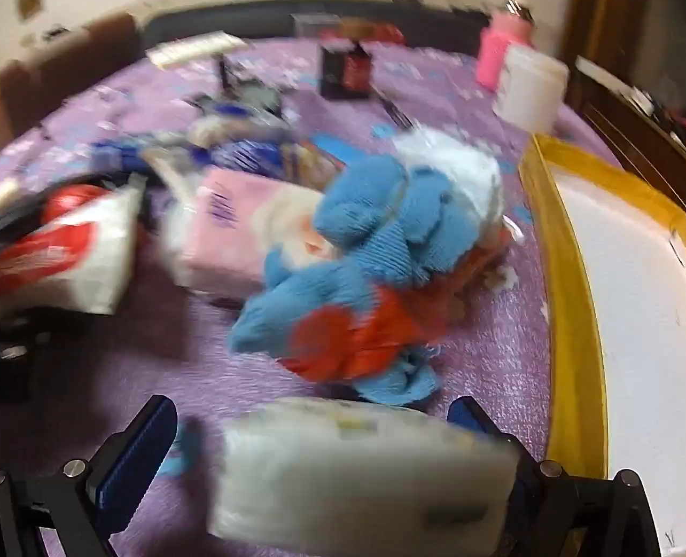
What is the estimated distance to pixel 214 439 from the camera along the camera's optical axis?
102 millimetres

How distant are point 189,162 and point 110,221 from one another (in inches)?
2.29

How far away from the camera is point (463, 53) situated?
117.5 centimetres

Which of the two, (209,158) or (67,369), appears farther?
(209,158)

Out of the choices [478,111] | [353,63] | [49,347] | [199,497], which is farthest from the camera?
[478,111]

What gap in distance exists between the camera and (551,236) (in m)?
0.17

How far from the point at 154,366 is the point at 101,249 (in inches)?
2.08

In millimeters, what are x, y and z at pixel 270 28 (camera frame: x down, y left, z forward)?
(-1130, 287, 1125)

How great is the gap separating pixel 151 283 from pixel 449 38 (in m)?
1.61

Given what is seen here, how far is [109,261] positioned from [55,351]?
0.219 ft

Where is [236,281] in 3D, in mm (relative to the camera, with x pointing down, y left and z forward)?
(1, 38, 115)

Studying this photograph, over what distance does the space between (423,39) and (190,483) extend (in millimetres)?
1628

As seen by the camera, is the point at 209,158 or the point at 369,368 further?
the point at 209,158

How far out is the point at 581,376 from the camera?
4.24 inches

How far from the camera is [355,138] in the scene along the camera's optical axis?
251mm

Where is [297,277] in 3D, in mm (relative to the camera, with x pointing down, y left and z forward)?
(0, 14, 99)

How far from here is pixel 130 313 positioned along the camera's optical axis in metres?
0.13

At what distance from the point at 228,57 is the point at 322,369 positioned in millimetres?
591

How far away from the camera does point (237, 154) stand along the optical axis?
0.15 metres

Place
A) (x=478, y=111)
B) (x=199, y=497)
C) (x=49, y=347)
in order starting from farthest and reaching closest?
(x=478, y=111), (x=49, y=347), (x=199, y=497)

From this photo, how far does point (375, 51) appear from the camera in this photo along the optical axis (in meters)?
0.53

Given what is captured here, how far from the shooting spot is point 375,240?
100 mm
